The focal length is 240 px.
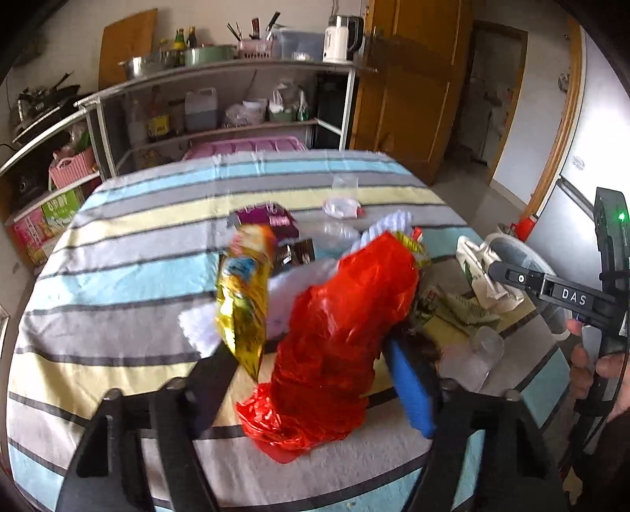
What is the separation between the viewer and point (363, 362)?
9.5 centimetres

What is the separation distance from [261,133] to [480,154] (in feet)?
11.18

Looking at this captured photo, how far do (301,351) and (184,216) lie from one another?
0.750 feet

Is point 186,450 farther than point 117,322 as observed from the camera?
No

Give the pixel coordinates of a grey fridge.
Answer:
(559, 221)

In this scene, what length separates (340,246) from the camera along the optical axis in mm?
200

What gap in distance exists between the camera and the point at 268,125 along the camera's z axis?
1031 mm

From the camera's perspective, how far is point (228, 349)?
8.7 cm

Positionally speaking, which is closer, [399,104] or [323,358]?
[323,358]

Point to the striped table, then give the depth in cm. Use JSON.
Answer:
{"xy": [119, 276], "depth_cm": 17.6}

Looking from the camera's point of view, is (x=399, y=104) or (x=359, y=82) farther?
(x=399, y=104)

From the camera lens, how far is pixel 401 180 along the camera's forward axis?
0.35 m

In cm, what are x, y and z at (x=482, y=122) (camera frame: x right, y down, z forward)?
(245.8, -212.9, 233.1)

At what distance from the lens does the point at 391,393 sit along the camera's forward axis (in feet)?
0.44

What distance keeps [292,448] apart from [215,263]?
15.8 centimetres

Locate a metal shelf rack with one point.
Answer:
(221,99)

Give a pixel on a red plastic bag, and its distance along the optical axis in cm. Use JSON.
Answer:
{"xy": [339, 339], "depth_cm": 9.4}

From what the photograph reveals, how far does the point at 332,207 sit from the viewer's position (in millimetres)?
272

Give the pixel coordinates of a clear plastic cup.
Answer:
(471,354)

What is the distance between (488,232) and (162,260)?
171.8cm

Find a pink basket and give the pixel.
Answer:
[243,148]

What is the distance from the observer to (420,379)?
0.07 meters

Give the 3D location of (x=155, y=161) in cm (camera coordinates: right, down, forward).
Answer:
(-78.4, -55.3, 94.6)
